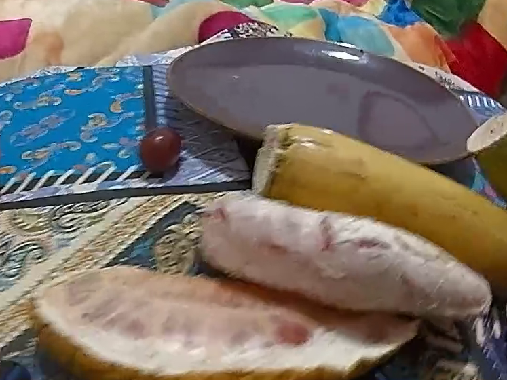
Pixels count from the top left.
**I'd like to know the width of the peeled pomelo segment. Report lengths in millimeters.**
24 millimeters

**Between the small dark red fruit and the cut pomelo wedge, what's closest to the camera?**
The cut pomelo wedge

